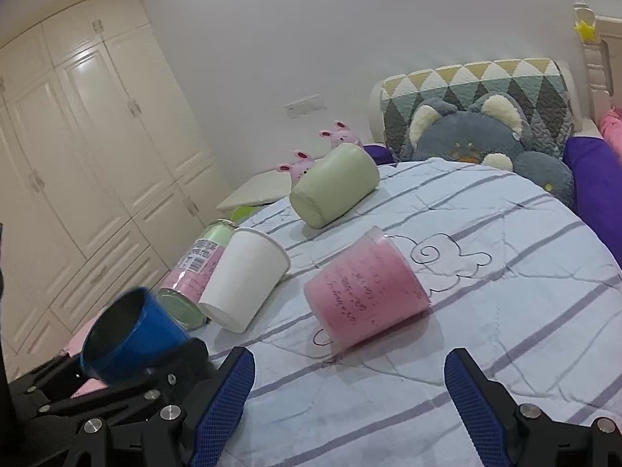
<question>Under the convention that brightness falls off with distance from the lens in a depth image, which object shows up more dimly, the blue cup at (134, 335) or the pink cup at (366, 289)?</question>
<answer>the pink cup</answer>
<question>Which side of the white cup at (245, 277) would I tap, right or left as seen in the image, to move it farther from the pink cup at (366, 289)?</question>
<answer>right</answer>
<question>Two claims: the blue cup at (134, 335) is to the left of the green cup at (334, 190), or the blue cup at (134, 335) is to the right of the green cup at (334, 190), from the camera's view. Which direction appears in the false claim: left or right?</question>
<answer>right</answer>
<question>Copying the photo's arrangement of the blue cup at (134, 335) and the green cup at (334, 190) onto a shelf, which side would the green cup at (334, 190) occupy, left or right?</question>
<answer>right</answer>
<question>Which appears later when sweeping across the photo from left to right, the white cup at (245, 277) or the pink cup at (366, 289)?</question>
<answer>the pink cup</answer>
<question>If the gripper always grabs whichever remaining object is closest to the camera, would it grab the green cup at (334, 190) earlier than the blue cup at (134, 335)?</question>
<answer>no</answer>
